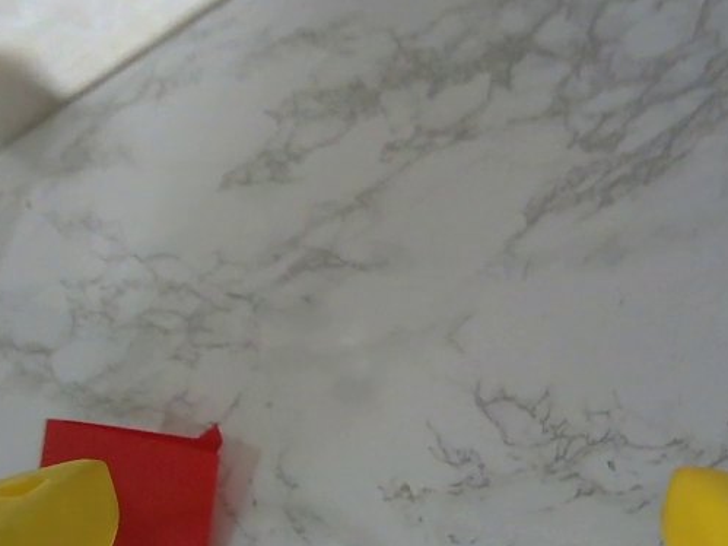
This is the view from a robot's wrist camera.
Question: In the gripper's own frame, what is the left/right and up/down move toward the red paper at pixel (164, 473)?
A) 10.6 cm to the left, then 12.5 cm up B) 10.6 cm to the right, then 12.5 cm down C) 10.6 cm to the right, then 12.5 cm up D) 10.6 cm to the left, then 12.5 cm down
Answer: D)

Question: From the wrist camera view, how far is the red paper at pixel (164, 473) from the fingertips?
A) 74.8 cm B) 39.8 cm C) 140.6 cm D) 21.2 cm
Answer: D)

